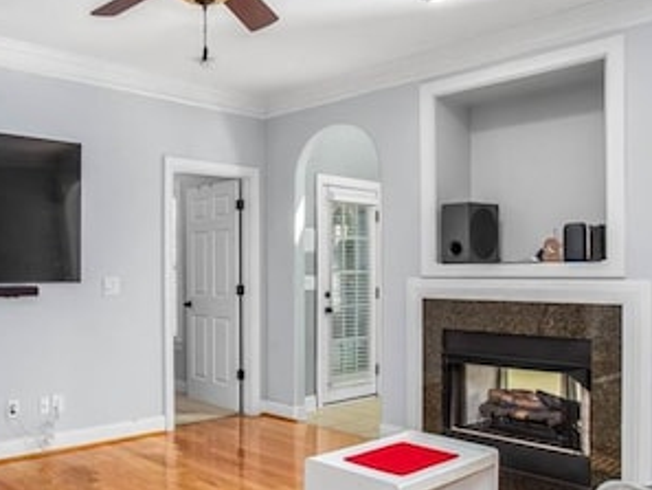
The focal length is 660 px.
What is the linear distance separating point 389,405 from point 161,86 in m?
2.93

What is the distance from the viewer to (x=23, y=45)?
13.3 feet

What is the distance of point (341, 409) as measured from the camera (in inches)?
233

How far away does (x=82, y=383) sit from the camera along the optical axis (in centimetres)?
437

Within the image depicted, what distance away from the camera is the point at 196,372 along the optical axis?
20.2 ft

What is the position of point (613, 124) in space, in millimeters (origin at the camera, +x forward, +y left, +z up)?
(3969, -1543, 662)

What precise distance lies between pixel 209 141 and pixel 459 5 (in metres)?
2.27

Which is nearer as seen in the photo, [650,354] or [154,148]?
[650,354]

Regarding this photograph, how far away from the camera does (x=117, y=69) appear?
4.61 metres

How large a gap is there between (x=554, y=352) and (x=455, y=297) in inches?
27.1

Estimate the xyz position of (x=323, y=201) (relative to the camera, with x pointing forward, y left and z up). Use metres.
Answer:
(5.99, 0.06, 0.39)

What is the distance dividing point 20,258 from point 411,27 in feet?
9.28

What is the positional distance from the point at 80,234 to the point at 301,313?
6.79ft

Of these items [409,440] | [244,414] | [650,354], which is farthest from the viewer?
[244,414]

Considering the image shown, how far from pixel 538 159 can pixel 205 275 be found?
299 cm

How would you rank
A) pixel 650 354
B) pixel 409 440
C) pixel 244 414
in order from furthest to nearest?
pixel 244 414 → pixel 650 354 → pixel 409 440

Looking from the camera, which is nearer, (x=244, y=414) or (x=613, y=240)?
(x=613, y=240)

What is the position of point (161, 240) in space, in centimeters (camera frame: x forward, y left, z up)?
(491, 128, 3)

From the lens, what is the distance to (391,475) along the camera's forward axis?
2617 mm

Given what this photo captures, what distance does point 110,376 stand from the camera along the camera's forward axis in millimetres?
4557

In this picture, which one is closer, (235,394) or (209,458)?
(209,458)

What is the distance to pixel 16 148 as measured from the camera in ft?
12.8

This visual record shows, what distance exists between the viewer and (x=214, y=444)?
4623 millimetres
